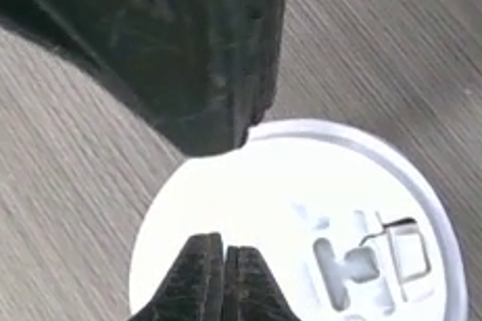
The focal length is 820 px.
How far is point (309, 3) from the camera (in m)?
0.327
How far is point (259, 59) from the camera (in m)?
0.128
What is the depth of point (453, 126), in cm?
30.8
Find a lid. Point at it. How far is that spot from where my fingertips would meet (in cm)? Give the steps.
Where the fingertips would meet: pixel (221, 266), depth ≈ 14.9 cm
Lid: pixel (347, 221), depth ≈ 20.9 cm
Forward = object depth - fingertip depth = 20.9 - 14.9 = 6.0 cm
Right of the fingertips ≈ 3.1 cm
Down from the fingertips ≈ -0.4 cm
Distance = √(forward² + right² + down²) = √(6.0² + 3.1² + (-0.4)²) = 6.8 cm
